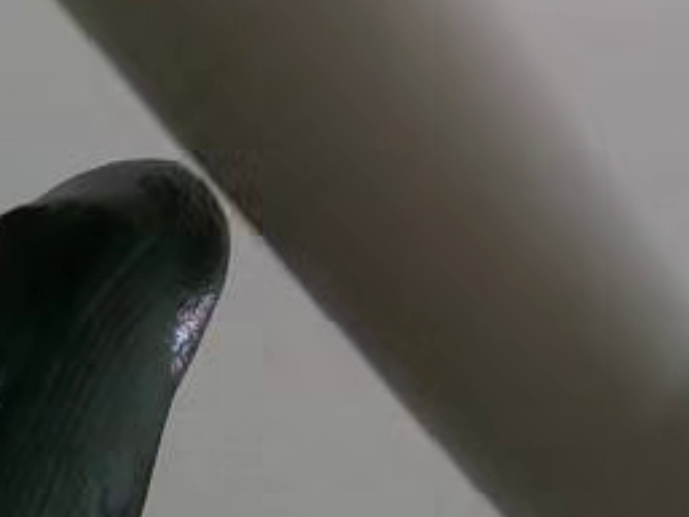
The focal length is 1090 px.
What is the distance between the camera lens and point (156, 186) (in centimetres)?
7.9

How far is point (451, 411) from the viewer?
90 mm

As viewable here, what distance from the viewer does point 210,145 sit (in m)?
0.09

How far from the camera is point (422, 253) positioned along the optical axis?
82 mm

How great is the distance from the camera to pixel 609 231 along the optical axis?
8.8cm

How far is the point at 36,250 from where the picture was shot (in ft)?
0.24

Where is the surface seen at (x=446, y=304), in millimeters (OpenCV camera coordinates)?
(8, 3, 84)

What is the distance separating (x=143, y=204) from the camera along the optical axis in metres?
0.08

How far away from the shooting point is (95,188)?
0.265 ft

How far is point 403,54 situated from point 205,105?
1.7cm

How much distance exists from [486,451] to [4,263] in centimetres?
4.2

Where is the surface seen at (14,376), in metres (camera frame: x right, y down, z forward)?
(-0.020, 0.007, 0.070)

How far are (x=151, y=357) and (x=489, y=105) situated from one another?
30mm

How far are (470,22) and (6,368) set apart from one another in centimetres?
3.8

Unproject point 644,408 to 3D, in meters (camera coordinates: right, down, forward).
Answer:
(0.025, 0.012, 0.091)

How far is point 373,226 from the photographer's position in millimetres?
83
